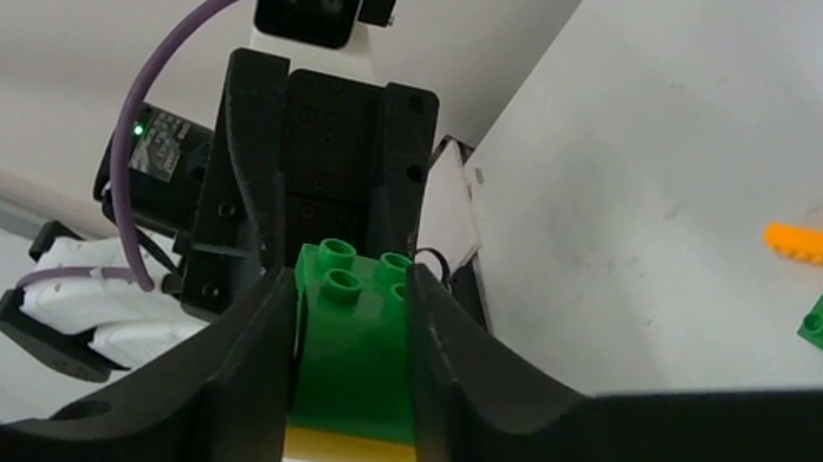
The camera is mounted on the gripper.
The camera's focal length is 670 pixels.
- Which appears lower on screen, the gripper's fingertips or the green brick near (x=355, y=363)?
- The green brick near (x=355, y=363) is lower in the photo.
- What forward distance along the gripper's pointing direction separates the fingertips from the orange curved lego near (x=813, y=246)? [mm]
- Around 74 mm to go.
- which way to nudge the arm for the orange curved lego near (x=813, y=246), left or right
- From what I can see, right.
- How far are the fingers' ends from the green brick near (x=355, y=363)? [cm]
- The fingertips are 1.9 cm from the green brick near (x=355, y=363).
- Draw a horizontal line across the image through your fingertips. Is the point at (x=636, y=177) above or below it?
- The point at (x=636, y=177) appears above the fingertips in the image.
